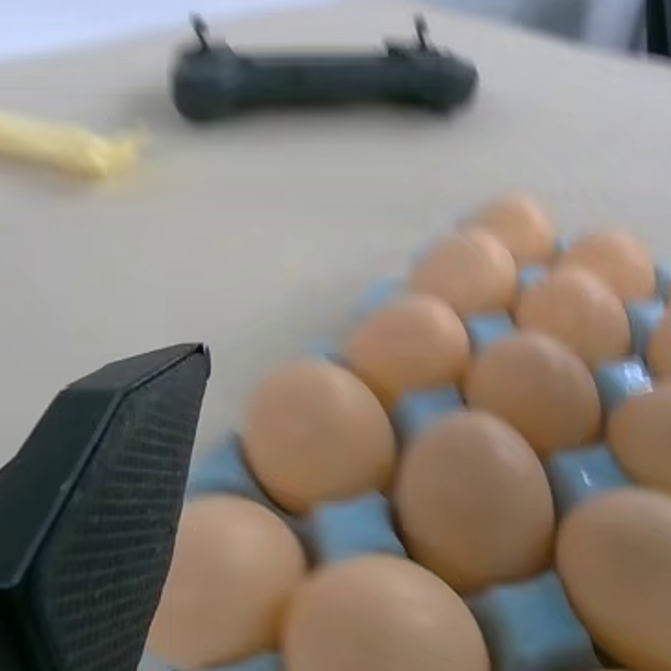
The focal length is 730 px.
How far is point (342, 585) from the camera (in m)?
0.15
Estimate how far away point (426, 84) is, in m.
0.51
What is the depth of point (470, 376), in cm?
21.8
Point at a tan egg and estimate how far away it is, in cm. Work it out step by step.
Pixel: (237, 572)
Edges: (208, 666), (254, 504)
Size in the image = sqrt((254 - 208)**2 + (666 - 504)**2) = 168 px
Physical size ~ 3.5 cm
Distance = focal length * physical size / size in the image = 730 * 3.5 / 168 = 15.2 cm
